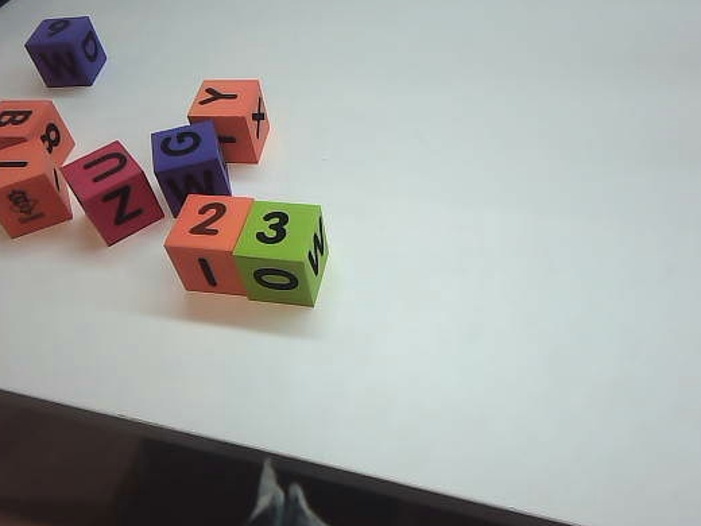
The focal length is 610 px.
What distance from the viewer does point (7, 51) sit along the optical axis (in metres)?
0.70

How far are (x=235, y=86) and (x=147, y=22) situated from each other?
10.57 inches

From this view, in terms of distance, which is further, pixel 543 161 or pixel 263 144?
pixel 263 144

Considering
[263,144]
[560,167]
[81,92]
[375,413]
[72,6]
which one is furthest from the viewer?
[72,6]

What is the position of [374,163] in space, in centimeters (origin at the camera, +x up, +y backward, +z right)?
(8.3, -51.6, 2.0)

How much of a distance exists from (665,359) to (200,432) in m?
0.28

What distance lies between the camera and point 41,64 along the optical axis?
2.039ft

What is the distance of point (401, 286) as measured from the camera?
0.43 m

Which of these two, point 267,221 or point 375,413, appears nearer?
point 375,413

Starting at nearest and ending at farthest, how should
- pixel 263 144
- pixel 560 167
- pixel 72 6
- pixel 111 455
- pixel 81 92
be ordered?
pixel 560 167
pixel 263 144
pixel 81 92
pixel 72 6
pixel 111 455

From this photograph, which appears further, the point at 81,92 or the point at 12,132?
the point at 81,92

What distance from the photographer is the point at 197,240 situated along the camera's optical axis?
409 millimetres

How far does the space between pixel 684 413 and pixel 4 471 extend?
1.23 m

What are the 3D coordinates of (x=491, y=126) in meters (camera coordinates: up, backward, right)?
(0.118, -0.532, 0.121)

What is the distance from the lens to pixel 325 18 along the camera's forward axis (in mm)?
677

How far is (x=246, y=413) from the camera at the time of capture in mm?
378

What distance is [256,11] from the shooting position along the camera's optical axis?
702 millimetres

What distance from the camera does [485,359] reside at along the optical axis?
38.7cm

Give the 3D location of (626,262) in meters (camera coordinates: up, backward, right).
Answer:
(0.000, -0.425, 0.189)

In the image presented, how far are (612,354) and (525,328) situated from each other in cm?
5.3

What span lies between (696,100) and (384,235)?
297mm

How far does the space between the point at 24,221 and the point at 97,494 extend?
2.653ft

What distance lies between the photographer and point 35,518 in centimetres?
110.7
